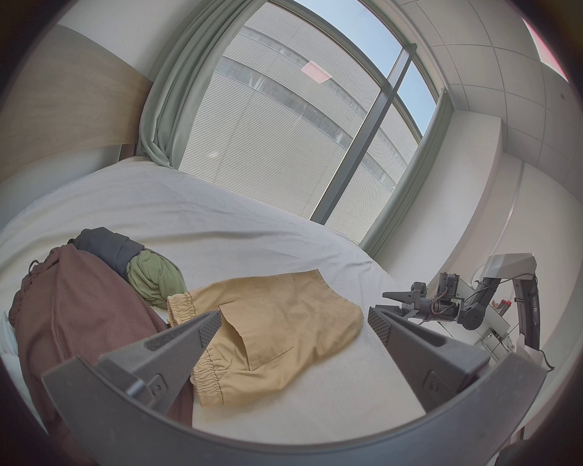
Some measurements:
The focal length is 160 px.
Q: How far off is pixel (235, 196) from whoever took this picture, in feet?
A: 3.2 ft.
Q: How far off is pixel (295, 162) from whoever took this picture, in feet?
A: 4.1 ft.
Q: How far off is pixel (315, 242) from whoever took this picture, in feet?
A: 3.1 ft.
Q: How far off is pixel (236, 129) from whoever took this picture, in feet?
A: 3.1 ft.
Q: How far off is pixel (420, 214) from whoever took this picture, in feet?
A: 5.3 ft.
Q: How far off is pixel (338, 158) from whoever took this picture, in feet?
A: 4.5 ft.
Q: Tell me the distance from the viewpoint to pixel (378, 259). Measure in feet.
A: 6.4 ft.
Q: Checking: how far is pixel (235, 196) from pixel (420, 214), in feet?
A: 6.9 ft.
